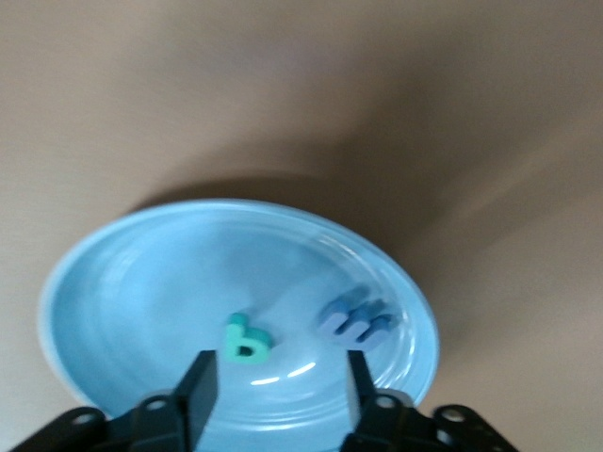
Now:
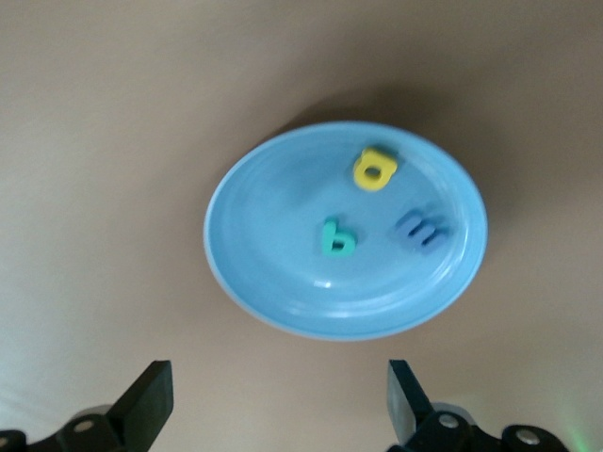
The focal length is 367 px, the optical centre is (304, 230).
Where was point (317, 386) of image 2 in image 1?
out of view
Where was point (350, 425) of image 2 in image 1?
out of view
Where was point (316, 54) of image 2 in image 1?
[156, 110]
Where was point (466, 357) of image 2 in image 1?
out of view
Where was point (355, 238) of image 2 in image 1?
[269, 340]
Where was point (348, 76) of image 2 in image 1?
[208, 136]
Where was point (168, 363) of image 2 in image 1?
on the gripper
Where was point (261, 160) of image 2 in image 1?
[110, 256]
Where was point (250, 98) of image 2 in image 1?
[86, 175]
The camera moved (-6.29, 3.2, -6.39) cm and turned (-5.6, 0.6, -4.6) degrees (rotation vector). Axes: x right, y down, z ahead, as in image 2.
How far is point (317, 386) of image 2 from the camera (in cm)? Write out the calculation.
In image 1: out of view, so can't triangulate
Estimated depth ≈ 41.5 cm
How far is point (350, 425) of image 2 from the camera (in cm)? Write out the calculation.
In image 1: out of view, so can't triangulate
Estimated depth ≈ 46.9 cm
